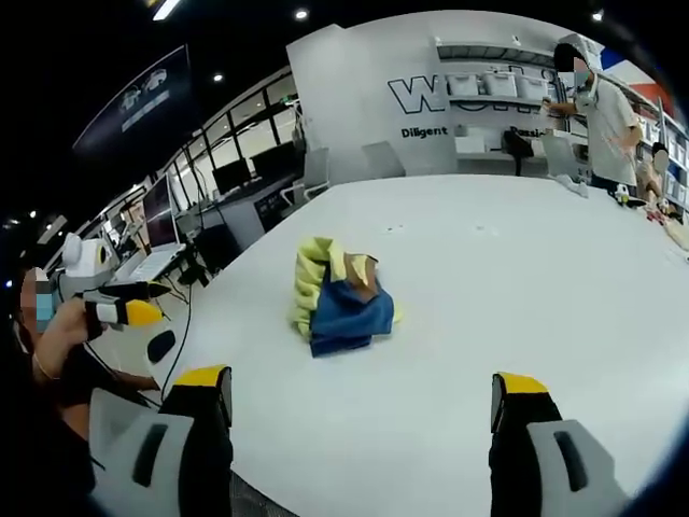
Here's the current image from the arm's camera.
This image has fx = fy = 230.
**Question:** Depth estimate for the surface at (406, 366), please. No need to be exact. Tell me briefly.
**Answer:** I'd say 10 inches.

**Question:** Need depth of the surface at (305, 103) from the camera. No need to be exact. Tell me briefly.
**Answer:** 85 inches.

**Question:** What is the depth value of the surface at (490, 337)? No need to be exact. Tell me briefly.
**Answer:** About 10 inches from the camera.

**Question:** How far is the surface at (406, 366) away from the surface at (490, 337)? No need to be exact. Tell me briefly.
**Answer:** 5 inches or so.

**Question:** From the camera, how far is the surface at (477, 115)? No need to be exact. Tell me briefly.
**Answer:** The surface at (477, 115) sits about 71 inches away.

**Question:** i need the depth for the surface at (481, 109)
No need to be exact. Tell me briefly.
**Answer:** It's 69 inches away.

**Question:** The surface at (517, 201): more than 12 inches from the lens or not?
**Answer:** Yes.

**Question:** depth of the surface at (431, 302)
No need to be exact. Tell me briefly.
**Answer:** About 13 inches from the camera.

